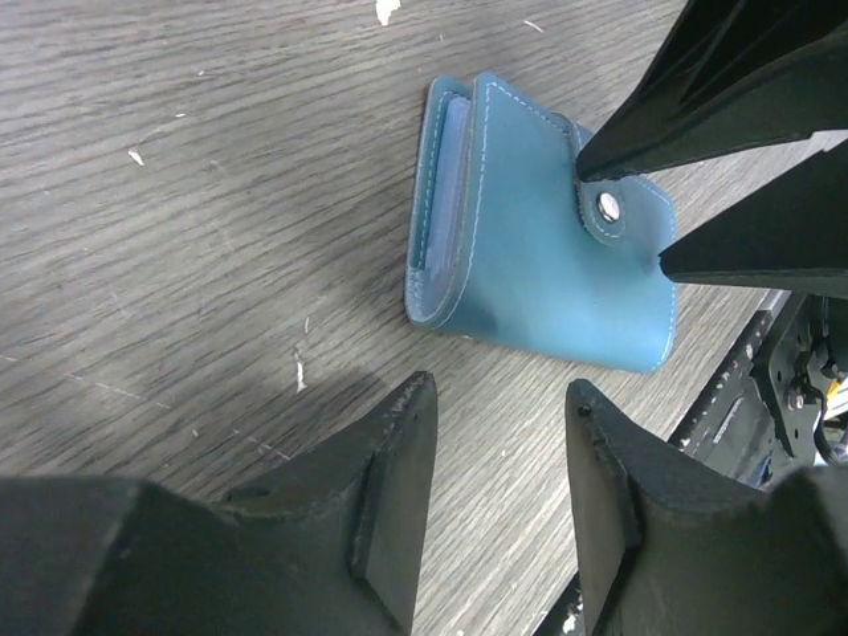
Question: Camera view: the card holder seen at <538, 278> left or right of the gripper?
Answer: right

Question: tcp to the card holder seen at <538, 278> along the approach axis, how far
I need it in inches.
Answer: 1.3 inches

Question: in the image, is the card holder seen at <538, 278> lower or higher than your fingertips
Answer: higher

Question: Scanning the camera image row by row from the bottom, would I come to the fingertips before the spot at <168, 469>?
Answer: no

